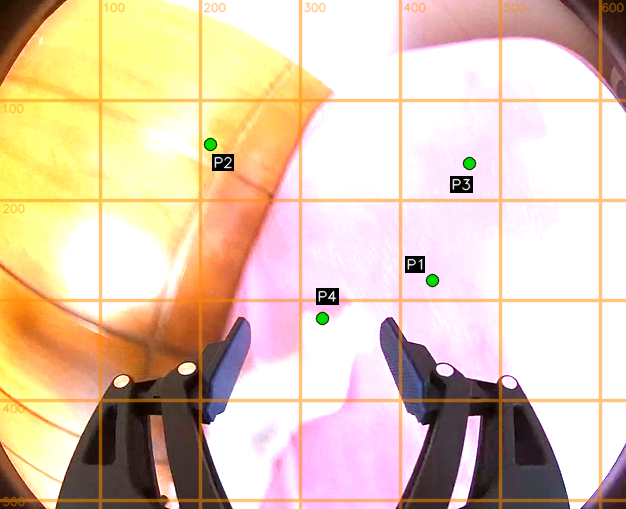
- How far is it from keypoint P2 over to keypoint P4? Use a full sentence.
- In the real scene, keypoint P2 and keypoint P4 are separated by 39.6 cm, point to point.
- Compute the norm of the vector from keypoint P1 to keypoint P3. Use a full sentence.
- Between keypoint P1 and keypoint P3, the distance is 10.3 cm.
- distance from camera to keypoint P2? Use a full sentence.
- Along the camera's viewing axis, keypoint P2 is 40.6 cm out.
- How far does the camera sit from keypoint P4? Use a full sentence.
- Looking through the camera, keypoint P4 is about 22.9 cm away.
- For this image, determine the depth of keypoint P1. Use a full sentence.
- Seen from the camera, keypoint P1 lies at a depth of 15.5 cm.
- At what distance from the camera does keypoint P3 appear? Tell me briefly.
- From the lens, keypoint P3 is about 15.4 cm away.
